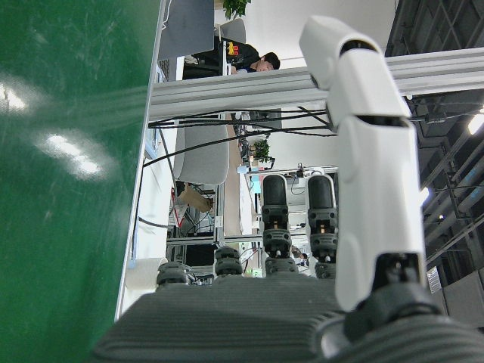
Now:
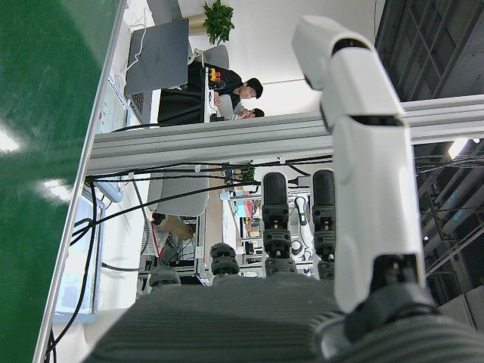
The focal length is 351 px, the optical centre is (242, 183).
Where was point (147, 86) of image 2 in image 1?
[173, 52]
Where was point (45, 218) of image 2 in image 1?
[127, 135]
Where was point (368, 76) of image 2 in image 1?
moved
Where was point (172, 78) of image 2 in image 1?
[198, 45]
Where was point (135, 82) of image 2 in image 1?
[163, 49]
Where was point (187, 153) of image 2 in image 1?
[229, 101]
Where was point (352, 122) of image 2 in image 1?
moved
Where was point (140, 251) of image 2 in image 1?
[168, 211]
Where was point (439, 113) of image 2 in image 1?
[465, 62]
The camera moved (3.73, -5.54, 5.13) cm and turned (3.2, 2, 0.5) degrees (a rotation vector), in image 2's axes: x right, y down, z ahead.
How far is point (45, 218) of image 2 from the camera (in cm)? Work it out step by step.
In image 1: (127, 135)
Lens distortion: small
Without the rotation = (127, 135) rotated by (-3.2, -2, -0.5) degrees = (114, 155)
Disparity in x = 114 - 45 = 69 px
Pixels from centre = 114 - 242 = -128 px
Depth = (focal length * move right - pixels from centre * move ahead) / disparity = (351 * 3.73 - (-128) * 5.13) / 69 = (1309.23 - (-656.64)) / 69 = 1965.87 / 69 = 28.5 cm
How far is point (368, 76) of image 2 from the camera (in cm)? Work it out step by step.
In image 1: it moved, so can't triangulate
Depth by eye: about 10.6 cm
